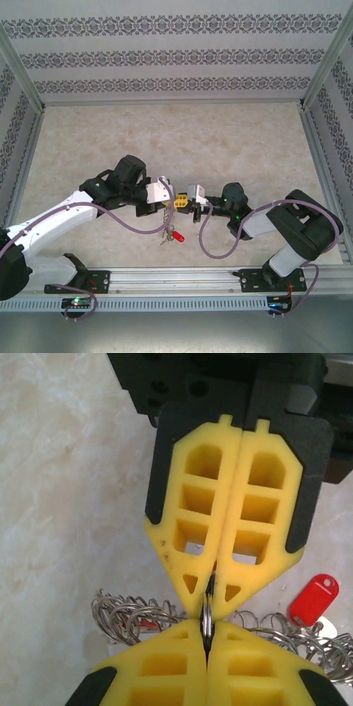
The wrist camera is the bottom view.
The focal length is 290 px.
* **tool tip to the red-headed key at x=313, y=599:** 16 centimetres
